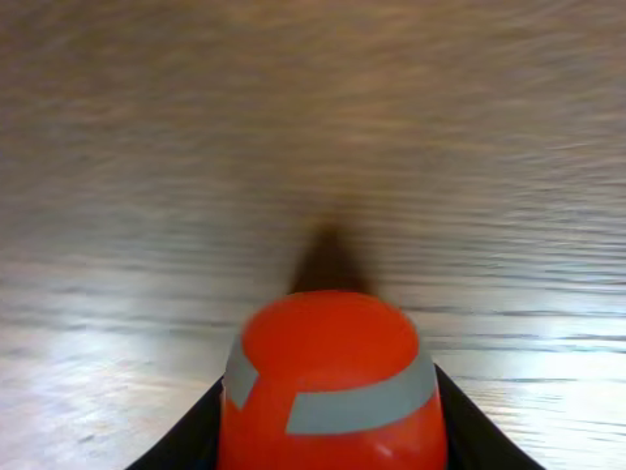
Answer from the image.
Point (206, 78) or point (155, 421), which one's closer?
point (206, 78)
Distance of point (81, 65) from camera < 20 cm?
yes
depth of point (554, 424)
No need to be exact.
about 12 cm
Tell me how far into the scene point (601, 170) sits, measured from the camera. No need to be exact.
about 9 cm
